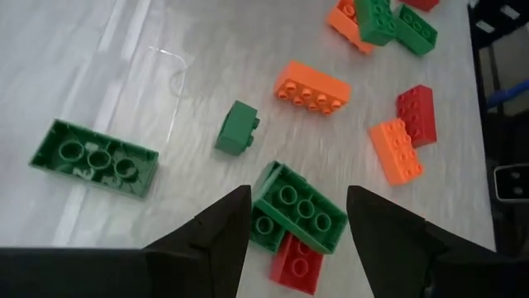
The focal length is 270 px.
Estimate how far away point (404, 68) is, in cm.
33.9
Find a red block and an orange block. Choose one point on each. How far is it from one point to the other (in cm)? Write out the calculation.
Red block: pixel (296, 264), depth ≈ 20.0 cm
Orange block: pixel (390, 137), depth ≈ 27.2 cm
Difference in the image plane ≈ 14.3 cm
Depth difference = 27.2 − 20.0 = 7.2 cm
Straight-line distance = √(difference in the image plane² + depth difference²) = √(14.3² + 7.2²) = 16.0 cm
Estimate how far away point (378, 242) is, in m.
0.08
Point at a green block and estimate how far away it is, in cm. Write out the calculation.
Pixel: (79, 153)
Edge pixels: (88, 180), (102, 134)
Size in pixels = √((102 − 88)² + (180 − 134)²) = 48 px
Real size ≈ 3.0 cm
Distance from the camera = focal length × real size / size in pixels = 270 × 3.0 / 48 = 16.9 cm
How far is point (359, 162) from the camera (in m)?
0.28
